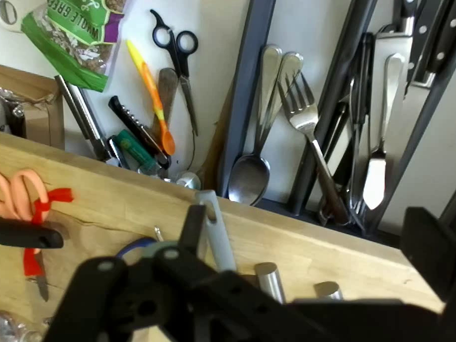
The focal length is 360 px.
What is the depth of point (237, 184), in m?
0.519
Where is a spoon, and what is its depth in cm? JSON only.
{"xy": [250, 169], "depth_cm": 51.3}
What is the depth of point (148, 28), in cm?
47.5
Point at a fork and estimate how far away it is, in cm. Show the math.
Location: (301, 111)
Opposite edges: (292, 84), (338, 224)
Span in the image = sqrt((338 - 292)**2 + (224 - 84)**2) = 147 px
Physical span ~ 20.7 cm
Depth = focal length * physical span / span in the image = 360 * 20.7 / 147 = 50.7 cm
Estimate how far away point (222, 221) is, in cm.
35.3
